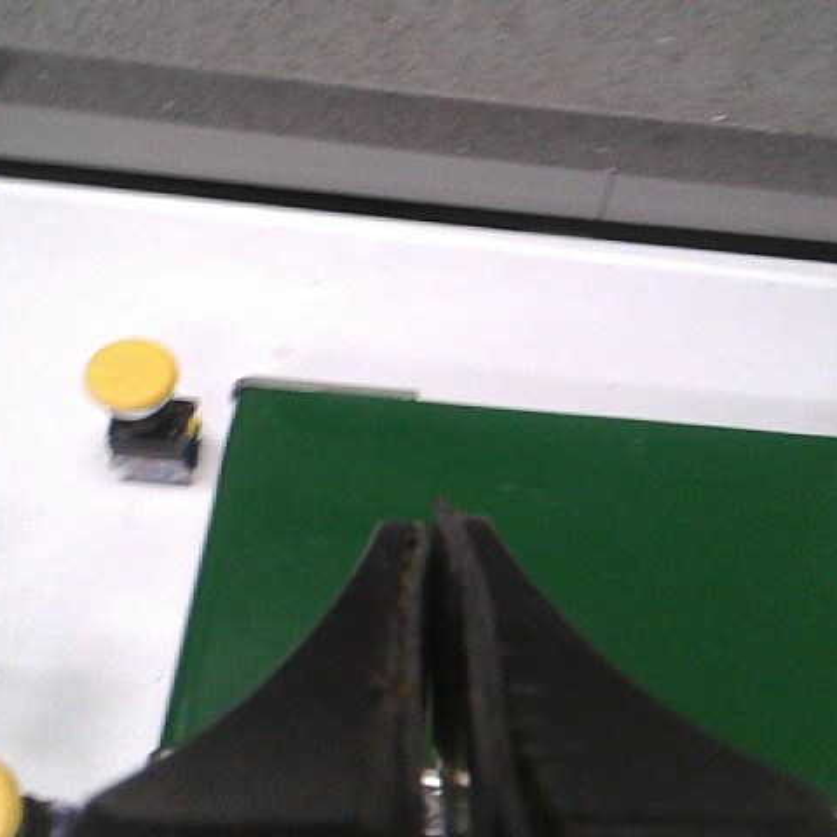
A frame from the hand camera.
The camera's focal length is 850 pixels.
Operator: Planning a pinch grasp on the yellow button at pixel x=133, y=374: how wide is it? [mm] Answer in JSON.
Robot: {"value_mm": 36}
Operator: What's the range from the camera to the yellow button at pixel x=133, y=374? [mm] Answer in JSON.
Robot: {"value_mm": 362}
